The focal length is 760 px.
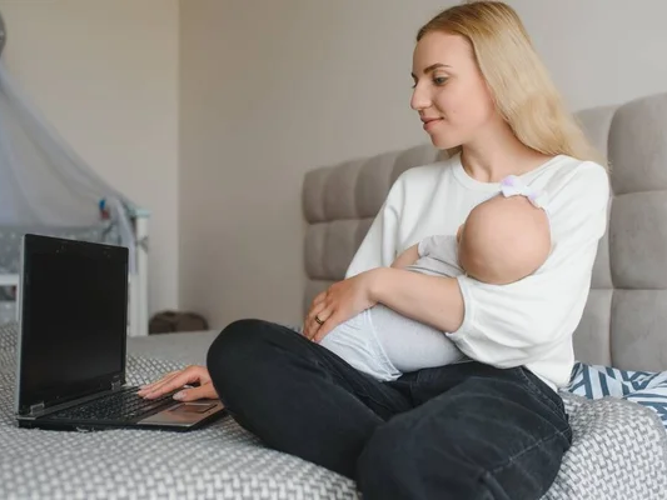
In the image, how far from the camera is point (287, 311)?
8.43ft

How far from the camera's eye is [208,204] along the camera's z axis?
3.17 m

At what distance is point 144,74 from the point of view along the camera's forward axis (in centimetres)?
338

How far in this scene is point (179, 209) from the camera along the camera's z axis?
343cm

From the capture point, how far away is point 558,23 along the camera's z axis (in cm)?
162

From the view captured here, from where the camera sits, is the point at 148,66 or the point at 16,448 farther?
the point at 148,66

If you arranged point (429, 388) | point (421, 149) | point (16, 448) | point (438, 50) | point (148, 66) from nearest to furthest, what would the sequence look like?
point (16, 448) < point (429, 388) < point (438, 50) < point (421, 149) < point (148, 66)

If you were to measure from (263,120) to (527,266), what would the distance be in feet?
6.50

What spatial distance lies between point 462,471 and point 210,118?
105 inches

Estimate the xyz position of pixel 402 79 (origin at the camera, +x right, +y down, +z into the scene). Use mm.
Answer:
(184, -456, 2039)

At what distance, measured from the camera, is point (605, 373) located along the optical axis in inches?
48.7

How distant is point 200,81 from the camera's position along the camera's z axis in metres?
3.25

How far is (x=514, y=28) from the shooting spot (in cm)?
109

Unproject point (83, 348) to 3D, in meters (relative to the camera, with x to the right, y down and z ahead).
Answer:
(-0.35, 0.14, 1.09)

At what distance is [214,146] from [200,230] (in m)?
0.37

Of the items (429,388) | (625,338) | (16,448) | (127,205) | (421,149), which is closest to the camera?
(16,448)

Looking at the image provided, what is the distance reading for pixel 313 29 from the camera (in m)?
2.44

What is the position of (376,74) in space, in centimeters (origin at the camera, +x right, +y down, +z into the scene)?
(12, -49, 215)

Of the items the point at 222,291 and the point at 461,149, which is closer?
the point at 461,149

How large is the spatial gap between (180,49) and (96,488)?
3033 mm

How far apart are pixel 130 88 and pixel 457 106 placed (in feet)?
8.39

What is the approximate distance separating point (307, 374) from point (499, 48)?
1.80 ft
